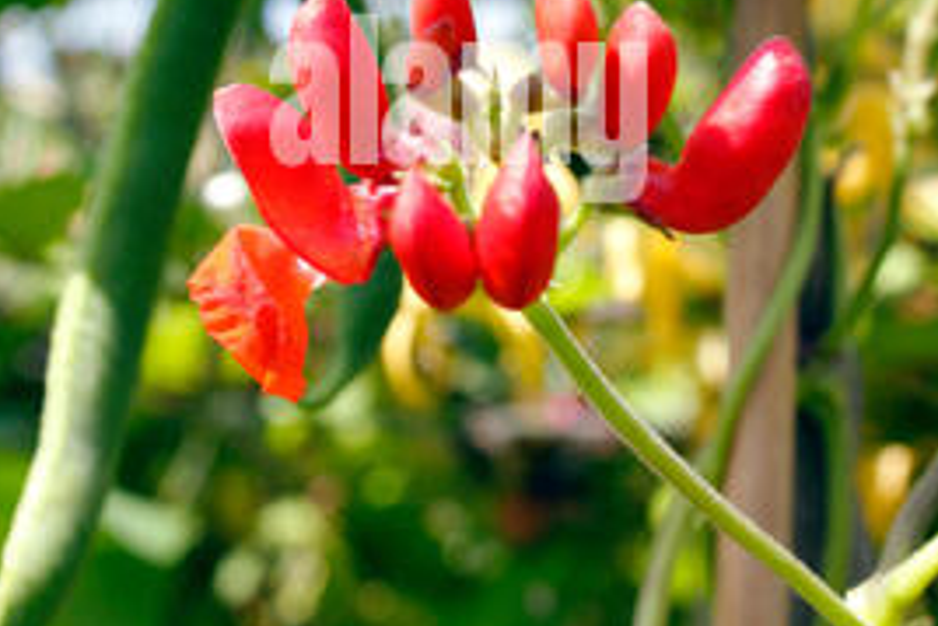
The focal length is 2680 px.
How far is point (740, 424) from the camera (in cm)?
28.9
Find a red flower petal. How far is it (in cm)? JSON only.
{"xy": [299, 183], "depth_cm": 21.6}
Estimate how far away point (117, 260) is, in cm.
28.5
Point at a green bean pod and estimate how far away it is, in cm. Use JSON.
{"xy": [148, 138], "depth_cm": 28.8}
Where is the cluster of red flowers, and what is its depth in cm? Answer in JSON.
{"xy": [421, 162], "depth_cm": 22.2}
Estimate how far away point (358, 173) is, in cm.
21.9
